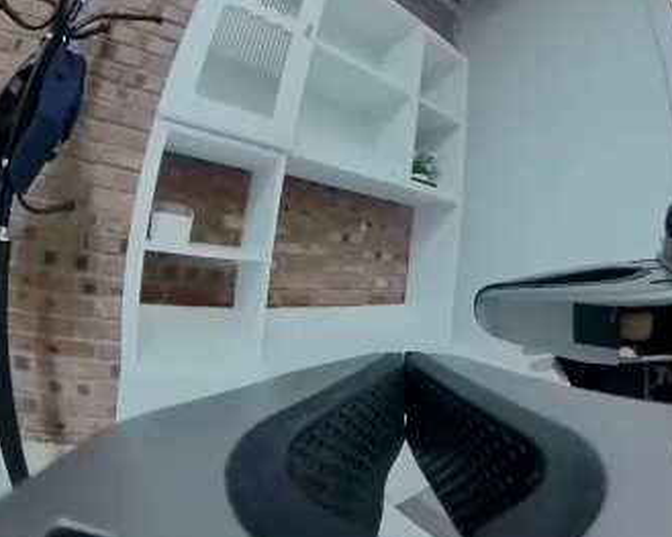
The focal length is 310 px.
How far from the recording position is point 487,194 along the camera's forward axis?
139.4 centimetres

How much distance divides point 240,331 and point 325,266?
436 millimetres

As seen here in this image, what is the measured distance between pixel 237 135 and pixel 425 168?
784mm

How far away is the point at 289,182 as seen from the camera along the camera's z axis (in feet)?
3.524

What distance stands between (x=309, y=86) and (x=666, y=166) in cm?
137.8

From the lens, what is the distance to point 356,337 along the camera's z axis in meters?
1.183

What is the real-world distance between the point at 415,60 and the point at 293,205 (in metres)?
0.710

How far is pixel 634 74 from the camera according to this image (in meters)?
0.746

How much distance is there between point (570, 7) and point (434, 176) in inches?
49.08

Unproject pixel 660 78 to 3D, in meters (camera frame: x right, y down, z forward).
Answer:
(1.280, -0.712, 0.654)

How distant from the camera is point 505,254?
4.285 ft

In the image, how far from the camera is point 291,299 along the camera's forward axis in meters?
1.139

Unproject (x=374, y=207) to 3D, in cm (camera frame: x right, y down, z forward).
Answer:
(15.9, -25.6, 128.0)

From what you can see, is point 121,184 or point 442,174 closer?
point 121,184

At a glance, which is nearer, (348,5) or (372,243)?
(348,5)

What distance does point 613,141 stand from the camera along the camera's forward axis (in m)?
0.869

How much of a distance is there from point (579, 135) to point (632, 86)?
1.074 ft

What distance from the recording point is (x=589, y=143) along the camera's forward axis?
957mm

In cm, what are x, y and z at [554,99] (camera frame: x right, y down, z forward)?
(101.7, -78.0, 107.5)

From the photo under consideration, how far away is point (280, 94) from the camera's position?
2.234 ft

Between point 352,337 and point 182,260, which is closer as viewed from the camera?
point 182,260
